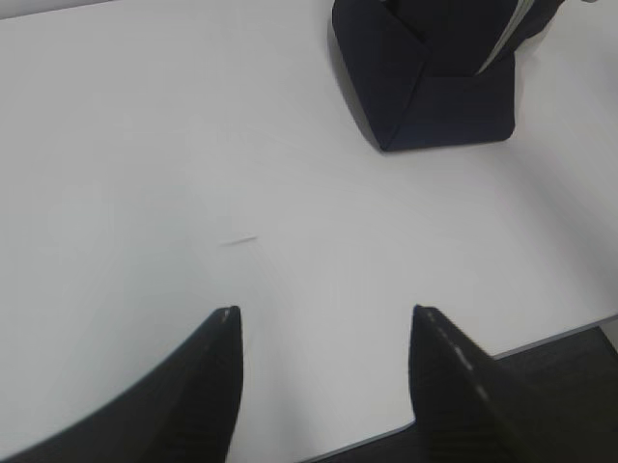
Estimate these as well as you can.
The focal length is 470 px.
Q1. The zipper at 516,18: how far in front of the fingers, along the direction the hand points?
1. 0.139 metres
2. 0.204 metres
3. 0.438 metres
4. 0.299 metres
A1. 4

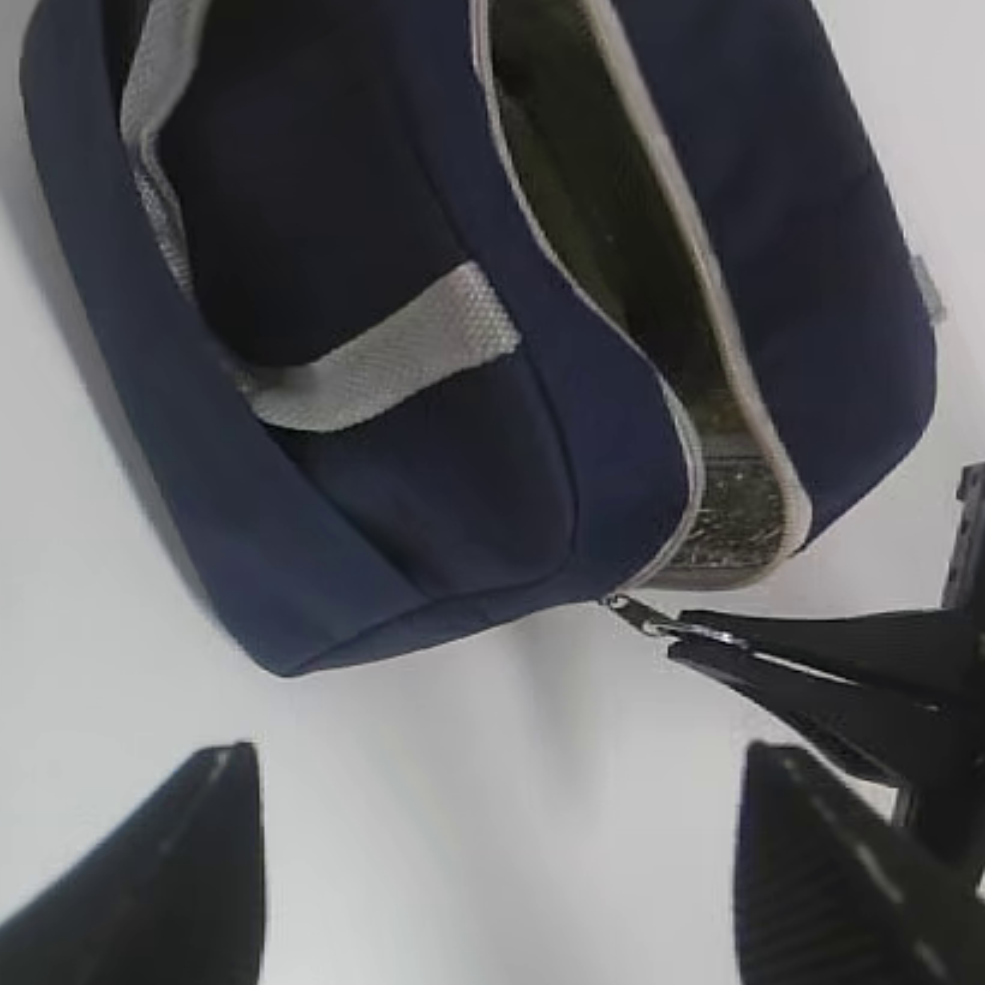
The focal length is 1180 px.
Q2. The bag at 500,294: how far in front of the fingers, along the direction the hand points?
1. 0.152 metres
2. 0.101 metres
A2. 1

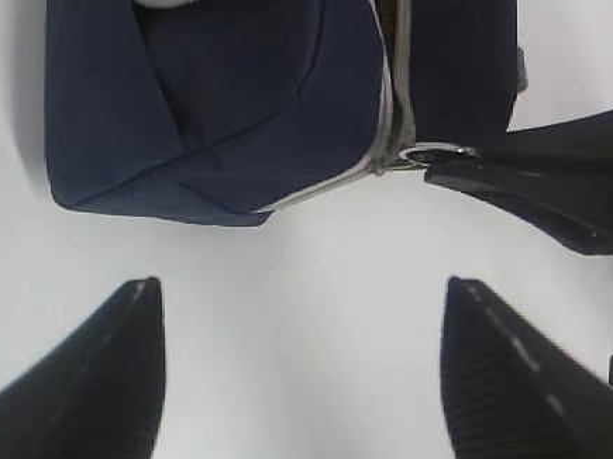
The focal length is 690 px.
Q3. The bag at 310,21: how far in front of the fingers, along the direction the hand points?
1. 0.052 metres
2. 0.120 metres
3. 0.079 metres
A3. 2

